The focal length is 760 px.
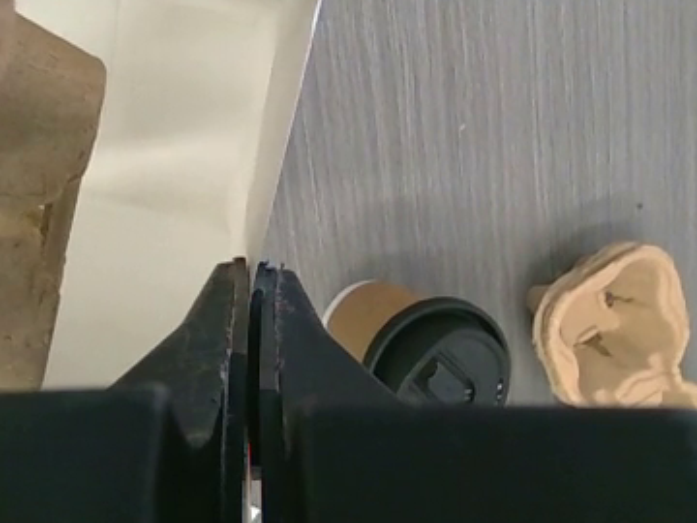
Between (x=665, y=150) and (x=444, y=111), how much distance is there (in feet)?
0.606

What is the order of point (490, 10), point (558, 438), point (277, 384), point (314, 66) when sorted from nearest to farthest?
point (558, 438) < point (277, 384) < point (314, 66) < point (490, 10)

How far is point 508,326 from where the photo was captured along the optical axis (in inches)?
21.41

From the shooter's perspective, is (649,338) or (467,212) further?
(649,338)

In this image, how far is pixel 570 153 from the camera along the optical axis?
525mm

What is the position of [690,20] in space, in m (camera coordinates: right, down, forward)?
(0.237, -0.168, 0.536)

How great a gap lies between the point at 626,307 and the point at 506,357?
0.541 ft

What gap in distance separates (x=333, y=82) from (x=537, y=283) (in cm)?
21.0

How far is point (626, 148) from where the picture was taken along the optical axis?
1.782 ft

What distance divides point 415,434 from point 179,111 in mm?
340

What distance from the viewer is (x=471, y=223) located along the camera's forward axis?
508mm

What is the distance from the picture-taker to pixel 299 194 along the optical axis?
45.3cm

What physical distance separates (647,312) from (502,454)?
0.535 metres

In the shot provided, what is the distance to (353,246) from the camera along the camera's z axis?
0.478 meters

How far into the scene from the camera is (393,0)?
44.3cm

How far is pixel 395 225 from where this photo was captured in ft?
1.594

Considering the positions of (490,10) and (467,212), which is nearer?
(490,10)

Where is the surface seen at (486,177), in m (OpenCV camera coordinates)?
(0.089, -0.056, 0.503)

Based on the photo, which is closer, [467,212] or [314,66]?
[314,66]

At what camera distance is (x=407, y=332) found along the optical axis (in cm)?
39.8

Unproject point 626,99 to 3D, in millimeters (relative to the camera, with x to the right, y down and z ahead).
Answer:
(190, -112, 532)

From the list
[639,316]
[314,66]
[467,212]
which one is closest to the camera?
[314,66]

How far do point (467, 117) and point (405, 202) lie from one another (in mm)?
67
